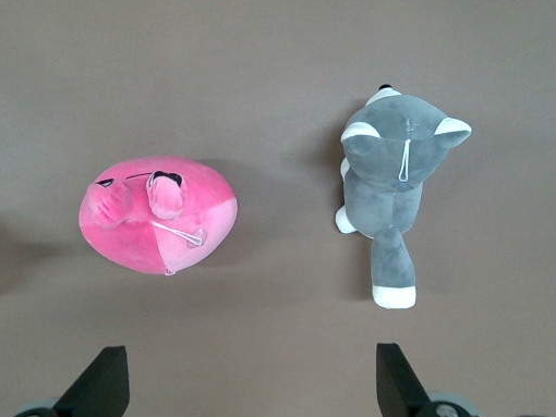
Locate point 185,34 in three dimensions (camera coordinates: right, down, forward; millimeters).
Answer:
(-129, -244, 584)

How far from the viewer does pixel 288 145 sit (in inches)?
23.73

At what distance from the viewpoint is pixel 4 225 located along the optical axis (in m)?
0.604

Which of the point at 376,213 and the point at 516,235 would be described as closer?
the point at 376,213

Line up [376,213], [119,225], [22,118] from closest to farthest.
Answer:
[119,225] → [376,213] → [22,118]

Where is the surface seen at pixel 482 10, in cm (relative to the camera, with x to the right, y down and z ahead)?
(29.1, -28.3, 58.8)

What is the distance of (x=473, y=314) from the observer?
2.070ft

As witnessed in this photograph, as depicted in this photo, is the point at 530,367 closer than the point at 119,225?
No

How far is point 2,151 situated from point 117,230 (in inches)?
10.80

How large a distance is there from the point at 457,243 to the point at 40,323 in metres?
0.623

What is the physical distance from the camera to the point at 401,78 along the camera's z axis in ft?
1.955

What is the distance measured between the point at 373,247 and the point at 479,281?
20.6cm

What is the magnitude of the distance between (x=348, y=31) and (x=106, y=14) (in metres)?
0.339

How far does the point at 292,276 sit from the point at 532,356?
1.272 feet

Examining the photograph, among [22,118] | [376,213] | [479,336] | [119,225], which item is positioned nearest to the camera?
[119,225]

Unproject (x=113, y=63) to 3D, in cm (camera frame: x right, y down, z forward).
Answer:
(-23.0, -20.3, 58.5)

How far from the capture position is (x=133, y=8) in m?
0.579

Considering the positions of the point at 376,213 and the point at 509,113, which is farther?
the point at 509,113

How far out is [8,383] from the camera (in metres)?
0.626

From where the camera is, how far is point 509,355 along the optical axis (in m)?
0.638

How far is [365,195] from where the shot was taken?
525 millimetres

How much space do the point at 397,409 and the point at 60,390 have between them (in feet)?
2.144

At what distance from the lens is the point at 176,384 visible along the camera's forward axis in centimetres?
63.3
